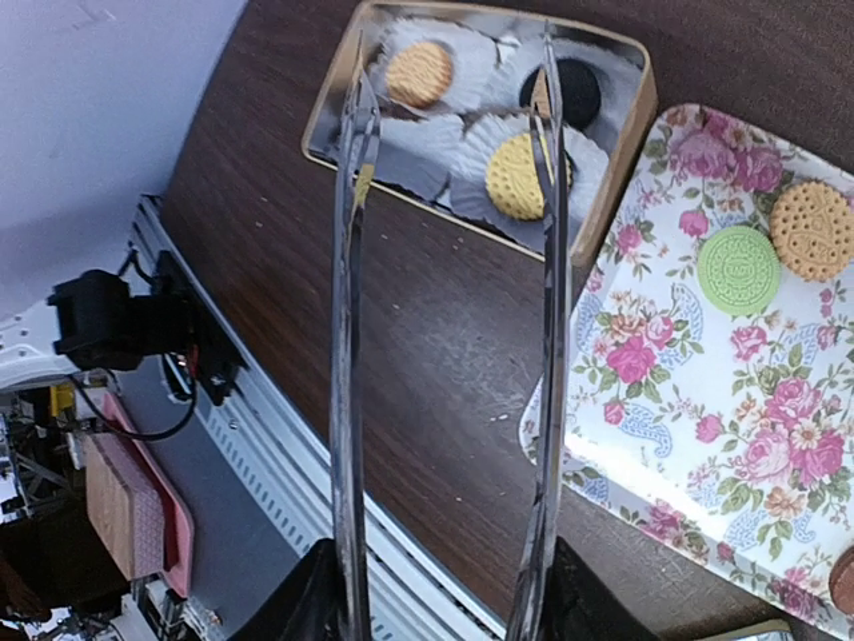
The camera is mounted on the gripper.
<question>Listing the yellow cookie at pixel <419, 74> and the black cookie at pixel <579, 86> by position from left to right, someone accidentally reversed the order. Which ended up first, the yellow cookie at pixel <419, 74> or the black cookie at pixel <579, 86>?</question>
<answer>the black cookie</answer>
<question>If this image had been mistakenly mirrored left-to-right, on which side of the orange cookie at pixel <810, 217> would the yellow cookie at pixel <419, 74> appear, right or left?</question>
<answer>right</answer>
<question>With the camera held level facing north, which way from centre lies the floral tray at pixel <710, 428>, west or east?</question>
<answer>east</answer>
